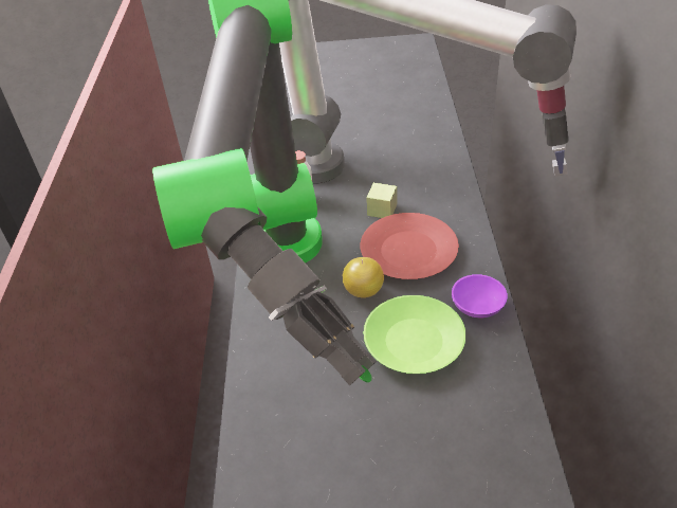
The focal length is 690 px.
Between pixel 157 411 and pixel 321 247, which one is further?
pixel 157 411

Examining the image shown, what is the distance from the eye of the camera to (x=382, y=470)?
102.1 cm

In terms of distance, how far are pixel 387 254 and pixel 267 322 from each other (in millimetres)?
275

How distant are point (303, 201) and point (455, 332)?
359mm

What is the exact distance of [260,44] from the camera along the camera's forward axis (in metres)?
1.02

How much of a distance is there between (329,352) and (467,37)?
67.0 cm

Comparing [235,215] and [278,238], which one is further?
[278,238]

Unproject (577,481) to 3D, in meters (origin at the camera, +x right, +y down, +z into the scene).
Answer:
(0.554, 0.527, 1.624)

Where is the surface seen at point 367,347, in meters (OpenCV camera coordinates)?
(0.048, 0.156, 1.156)

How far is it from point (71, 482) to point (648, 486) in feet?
3.35

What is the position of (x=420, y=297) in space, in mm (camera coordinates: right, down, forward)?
(145, 78, 1232)

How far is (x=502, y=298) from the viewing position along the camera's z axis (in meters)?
1.23

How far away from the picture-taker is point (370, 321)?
120.2 centimetres

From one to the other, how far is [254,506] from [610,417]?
76.2cm

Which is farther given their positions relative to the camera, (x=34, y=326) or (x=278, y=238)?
(x=278, y=238)

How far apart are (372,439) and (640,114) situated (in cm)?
68.0

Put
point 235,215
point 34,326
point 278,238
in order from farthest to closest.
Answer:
1. point 278,238
2. point 34,326
3. point 235,215

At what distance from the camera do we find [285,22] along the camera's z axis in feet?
3.52

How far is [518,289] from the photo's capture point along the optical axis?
6.738 feet

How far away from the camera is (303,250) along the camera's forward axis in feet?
4.35

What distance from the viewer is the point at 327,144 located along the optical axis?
1502mm

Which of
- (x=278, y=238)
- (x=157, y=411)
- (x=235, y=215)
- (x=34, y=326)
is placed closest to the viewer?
(x=235, y=215)

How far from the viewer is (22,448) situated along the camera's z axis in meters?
1.07
